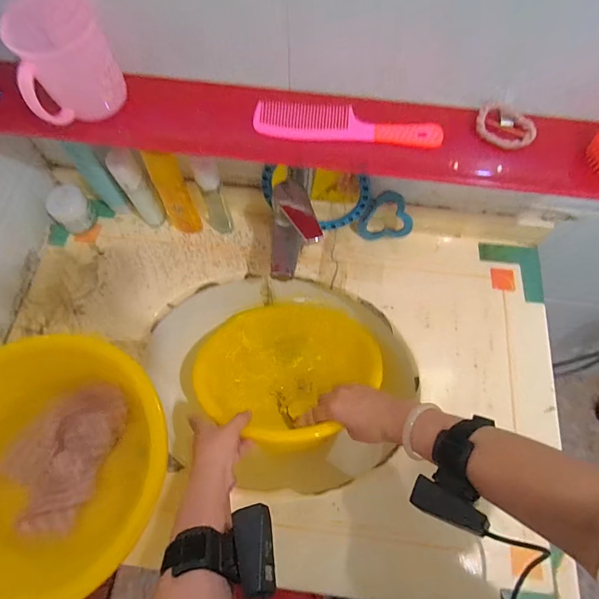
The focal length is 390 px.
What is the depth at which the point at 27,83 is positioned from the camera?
0.36m

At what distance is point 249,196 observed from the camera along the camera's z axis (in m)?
0.64

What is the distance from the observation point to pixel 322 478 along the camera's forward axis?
0.60m

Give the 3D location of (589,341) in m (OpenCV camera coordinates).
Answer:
(0.754, 0.109, 1.006)

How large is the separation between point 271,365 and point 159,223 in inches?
12.13

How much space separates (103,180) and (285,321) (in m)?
0.37

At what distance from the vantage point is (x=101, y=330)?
579 millimetres

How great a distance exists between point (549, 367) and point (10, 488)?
0.73 metres

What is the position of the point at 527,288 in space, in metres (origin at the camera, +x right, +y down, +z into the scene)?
(0.365, -0.017, 0.619)

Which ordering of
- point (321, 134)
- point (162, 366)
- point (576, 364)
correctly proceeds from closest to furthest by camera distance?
point (321, 134)
point (162, 366)
point (576, 364)

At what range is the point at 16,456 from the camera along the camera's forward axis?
47.9 centimetres

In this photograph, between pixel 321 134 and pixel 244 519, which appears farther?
pixel 321 134

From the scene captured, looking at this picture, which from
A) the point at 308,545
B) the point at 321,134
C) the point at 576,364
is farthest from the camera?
the point at 576,364

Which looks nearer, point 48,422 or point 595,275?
point 48,422

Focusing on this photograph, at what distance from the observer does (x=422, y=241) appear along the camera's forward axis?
640 mm

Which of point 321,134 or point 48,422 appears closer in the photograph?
point 321,134

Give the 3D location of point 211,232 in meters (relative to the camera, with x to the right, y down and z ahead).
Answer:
(-0.147, -0.111, 0.645)

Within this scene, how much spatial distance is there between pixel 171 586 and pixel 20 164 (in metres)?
0.59

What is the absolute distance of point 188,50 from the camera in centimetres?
42.8

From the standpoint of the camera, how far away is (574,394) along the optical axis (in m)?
1.27

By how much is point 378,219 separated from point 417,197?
68 millimetres

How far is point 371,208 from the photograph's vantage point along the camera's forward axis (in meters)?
0.58

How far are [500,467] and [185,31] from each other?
1.744ft
